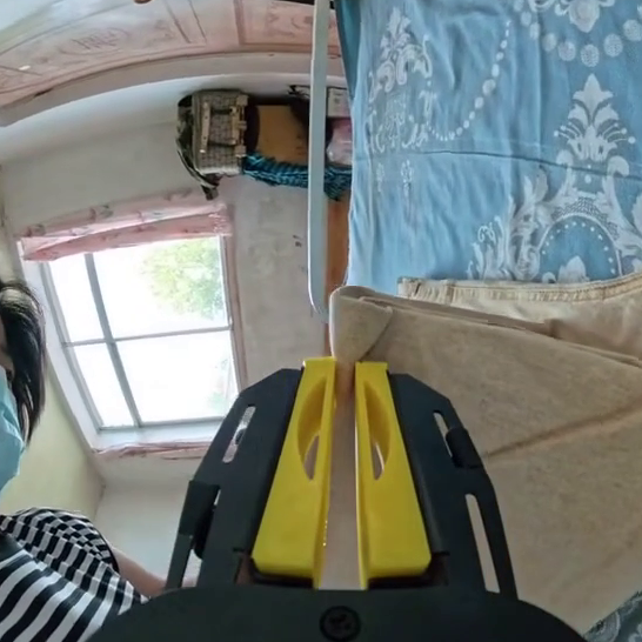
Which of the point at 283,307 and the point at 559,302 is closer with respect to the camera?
the point at 559,302

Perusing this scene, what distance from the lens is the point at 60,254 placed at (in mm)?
2743

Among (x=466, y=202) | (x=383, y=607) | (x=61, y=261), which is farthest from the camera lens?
(x=61, y=261)

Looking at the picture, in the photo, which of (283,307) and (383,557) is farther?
(283,307)

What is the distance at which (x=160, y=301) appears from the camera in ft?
10.964

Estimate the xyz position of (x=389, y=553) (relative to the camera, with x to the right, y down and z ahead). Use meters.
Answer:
(0.013, 0.046, 0.055)

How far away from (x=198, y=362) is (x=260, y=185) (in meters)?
2.112

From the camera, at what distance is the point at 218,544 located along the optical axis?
5.6 cm

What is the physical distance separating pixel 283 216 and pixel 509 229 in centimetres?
282.3

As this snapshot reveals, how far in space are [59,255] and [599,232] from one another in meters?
3.845

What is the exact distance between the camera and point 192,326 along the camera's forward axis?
3534 mm

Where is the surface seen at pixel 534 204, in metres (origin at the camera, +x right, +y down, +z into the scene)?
(0.207, -0.123, 0.280)

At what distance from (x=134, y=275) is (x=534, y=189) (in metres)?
3.613

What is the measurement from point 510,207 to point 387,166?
36.7 centimetres

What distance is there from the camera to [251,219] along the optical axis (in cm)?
293.2

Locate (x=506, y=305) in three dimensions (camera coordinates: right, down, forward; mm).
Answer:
(176, -20, 290)

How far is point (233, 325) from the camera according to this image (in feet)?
11.168

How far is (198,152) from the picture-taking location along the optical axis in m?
1.935

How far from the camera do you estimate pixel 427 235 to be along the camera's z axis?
49.9cm

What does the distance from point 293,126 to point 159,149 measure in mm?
1320

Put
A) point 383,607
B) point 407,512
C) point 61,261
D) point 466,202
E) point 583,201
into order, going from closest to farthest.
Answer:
point 383,607 → point 407,512 → point 583,201 → point 466,202 → point 61,261

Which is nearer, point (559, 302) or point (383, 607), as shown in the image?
point (383, 607)

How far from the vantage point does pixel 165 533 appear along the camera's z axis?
3.331 meters
